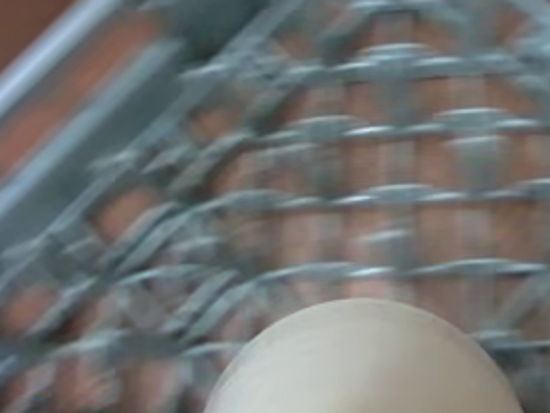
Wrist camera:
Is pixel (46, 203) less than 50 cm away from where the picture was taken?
Yes.

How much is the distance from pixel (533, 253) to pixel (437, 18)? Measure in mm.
Approximately 131 mm.

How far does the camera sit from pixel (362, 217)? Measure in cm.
33.2 cm.

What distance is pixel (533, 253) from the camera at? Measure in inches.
Close to 12.0 in.

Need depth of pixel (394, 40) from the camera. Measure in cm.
The camera is 34.2 cm from pixel (394, 40).

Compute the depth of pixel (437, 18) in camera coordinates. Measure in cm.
It's about 33.3 cm away.

